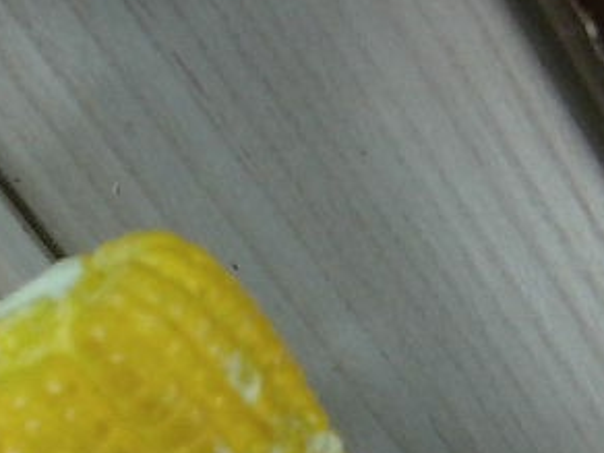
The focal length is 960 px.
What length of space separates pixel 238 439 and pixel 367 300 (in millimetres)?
130

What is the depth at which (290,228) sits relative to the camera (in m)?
0.252

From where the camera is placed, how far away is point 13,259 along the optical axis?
209mm

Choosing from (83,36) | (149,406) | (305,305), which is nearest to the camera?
(149,406)

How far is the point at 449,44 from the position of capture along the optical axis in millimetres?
248

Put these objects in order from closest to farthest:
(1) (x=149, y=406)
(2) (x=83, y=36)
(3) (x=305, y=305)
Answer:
(1) (x=149, y=406), (2) (x=83, y=36), (3) (x=305, y=305)

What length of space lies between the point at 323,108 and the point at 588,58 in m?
0.088

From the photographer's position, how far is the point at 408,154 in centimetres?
25.2

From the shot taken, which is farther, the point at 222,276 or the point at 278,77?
the point at 278,77

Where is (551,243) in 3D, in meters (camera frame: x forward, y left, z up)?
(0.260, -0.064, -0.005)

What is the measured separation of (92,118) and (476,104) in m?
0.097

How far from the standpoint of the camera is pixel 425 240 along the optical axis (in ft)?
0.842

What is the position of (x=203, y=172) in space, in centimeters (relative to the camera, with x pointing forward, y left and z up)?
(24.6, 2.5, 1.4)

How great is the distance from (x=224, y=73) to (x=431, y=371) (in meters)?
0.097

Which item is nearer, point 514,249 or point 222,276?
point 222,276

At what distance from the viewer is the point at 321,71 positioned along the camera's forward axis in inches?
9.66

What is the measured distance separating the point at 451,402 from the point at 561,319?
3.6cm

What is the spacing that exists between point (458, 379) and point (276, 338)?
13.1 cm

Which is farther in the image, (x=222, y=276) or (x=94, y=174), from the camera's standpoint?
(x=94, y=174)

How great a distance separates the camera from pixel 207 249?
0.249 meters

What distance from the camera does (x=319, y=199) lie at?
0.824ft

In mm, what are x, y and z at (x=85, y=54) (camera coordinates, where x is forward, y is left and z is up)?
(236, 53, 43)

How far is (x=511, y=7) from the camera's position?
24.7 centimetres
